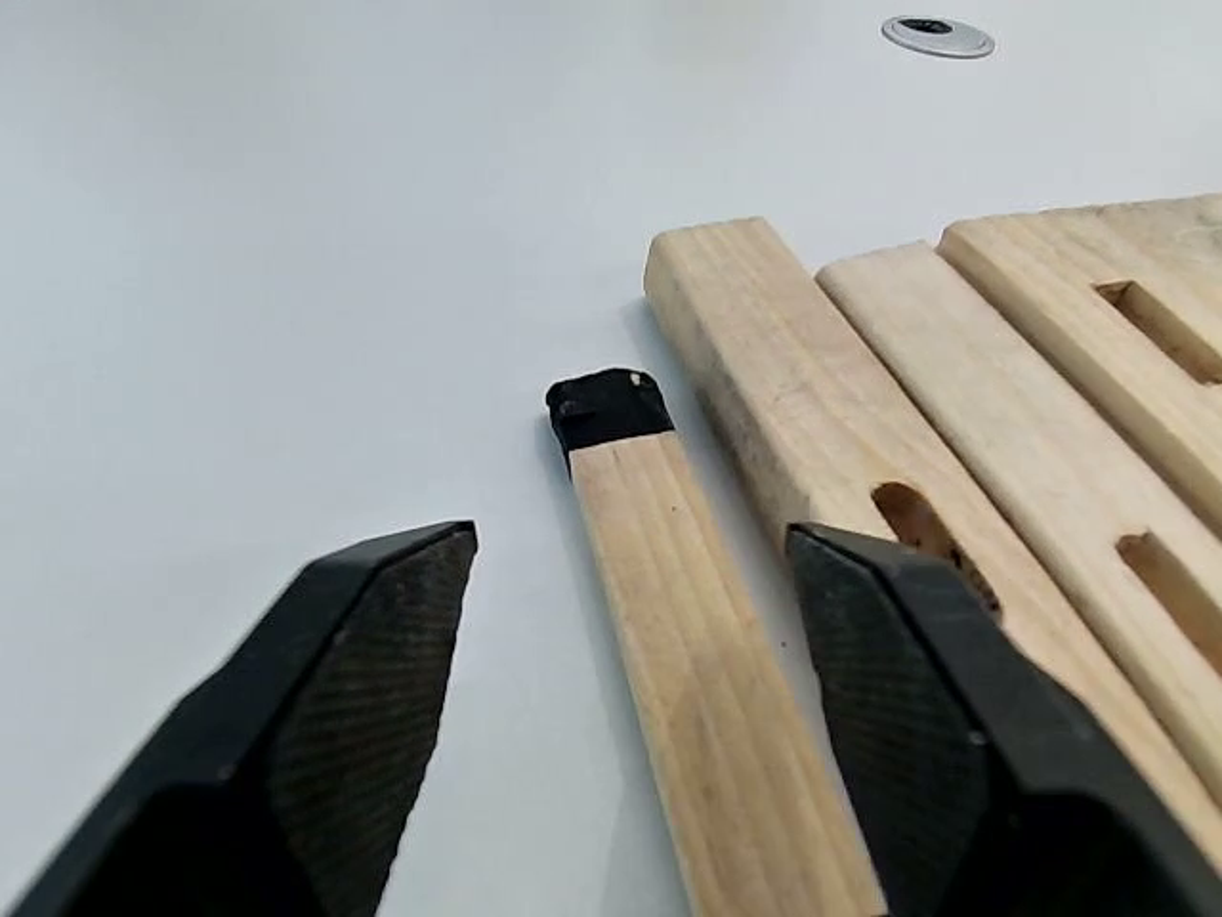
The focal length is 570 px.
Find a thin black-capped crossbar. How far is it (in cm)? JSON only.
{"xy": [680, 640], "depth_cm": 10.7}
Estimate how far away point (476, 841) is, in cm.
9.6
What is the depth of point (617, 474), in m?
0.129
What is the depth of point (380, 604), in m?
0.068
